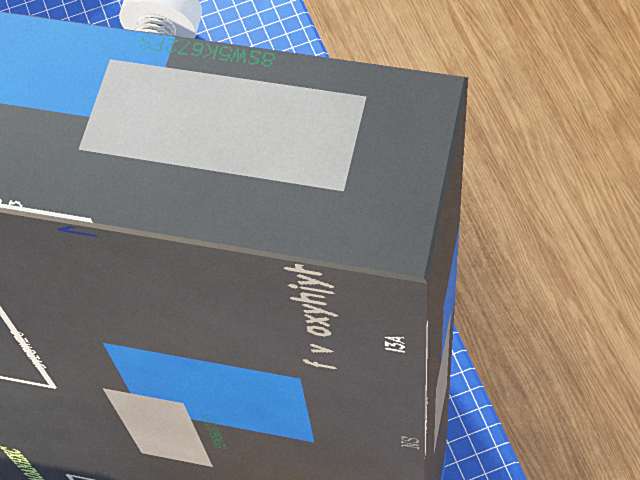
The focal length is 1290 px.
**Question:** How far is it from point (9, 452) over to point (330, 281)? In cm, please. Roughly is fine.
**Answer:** 23

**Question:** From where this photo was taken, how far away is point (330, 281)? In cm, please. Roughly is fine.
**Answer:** 27

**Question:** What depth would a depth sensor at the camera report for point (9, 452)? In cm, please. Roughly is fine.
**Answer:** 46

